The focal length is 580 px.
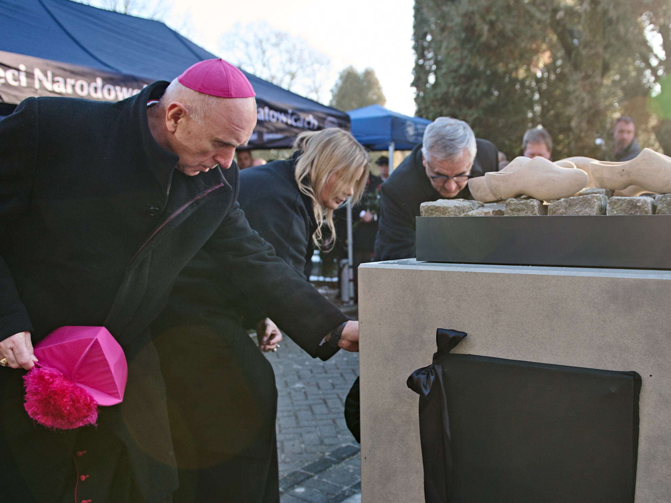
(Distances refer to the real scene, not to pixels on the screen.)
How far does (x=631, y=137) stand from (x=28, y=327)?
5.20m

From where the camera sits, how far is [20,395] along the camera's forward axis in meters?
1.47

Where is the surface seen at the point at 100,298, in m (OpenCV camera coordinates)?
(-0.62, 0.13, 1.54)

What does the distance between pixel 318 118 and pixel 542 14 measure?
9.00 meters

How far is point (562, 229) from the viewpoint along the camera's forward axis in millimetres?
1275

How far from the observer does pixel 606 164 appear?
59.5 inches

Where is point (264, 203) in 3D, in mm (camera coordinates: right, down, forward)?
(-271, -184, 2207)

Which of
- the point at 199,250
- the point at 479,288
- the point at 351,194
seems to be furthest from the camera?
the point at 351,194

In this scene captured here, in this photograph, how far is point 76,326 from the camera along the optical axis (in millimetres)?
1495

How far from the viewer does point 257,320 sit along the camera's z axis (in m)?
2.17

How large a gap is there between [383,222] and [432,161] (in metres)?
0.41

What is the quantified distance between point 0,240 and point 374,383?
101cm

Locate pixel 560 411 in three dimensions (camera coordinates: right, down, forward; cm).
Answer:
(48, 34, 120)

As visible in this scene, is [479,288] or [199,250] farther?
[199,250]

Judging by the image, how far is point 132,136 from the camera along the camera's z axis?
158 cm

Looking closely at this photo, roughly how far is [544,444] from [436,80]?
1451cm

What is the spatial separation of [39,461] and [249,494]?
0.76m

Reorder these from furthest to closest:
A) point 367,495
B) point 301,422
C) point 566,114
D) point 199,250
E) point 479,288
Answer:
1. point 566,114
2. point 301,422
3. point 199,250
4. point 367,495
5. point 479,288

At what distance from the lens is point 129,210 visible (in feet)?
5.15

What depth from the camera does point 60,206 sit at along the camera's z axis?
148 cm

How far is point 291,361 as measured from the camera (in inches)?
208

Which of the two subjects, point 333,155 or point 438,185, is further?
point 438,185

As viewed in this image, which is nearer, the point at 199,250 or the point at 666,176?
the point at 666,176
